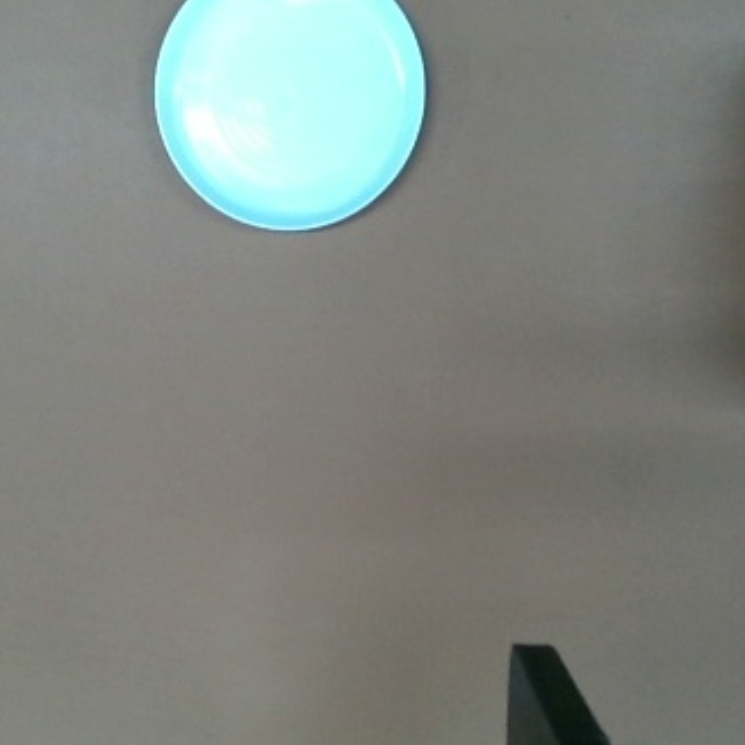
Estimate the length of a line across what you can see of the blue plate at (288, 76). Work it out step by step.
Real size ≈ 18.5 cm
Edges: (156, 89), (424, 89)
Apparent size = 424 − 156 = 268 px
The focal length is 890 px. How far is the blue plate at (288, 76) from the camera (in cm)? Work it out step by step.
Distance = focal length × real size / apparent size = 890 × 18.5 / 268 = 61.4 cm
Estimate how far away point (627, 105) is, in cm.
61.2
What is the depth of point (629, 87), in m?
0.610
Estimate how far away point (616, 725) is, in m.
0.692
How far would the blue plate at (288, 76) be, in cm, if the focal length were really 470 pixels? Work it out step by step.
Distance = focal length × real size / apparent size = 470 × 18.5 / 268 = 32.4 cm
